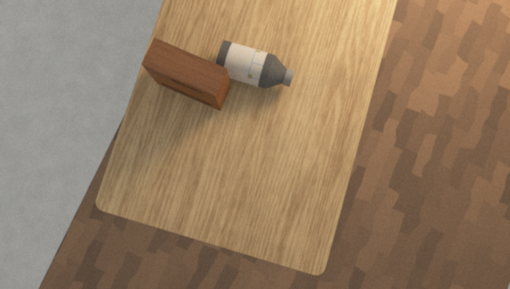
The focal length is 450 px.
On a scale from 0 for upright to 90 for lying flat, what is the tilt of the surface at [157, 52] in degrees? Roughly 90°
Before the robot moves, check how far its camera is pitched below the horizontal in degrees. Roughly 83°
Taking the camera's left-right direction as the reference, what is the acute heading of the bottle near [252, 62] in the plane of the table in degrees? Roughly 17°
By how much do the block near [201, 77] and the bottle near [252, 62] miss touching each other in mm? Roughly 6 mm
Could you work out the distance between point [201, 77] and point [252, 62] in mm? Roughly 104 mm
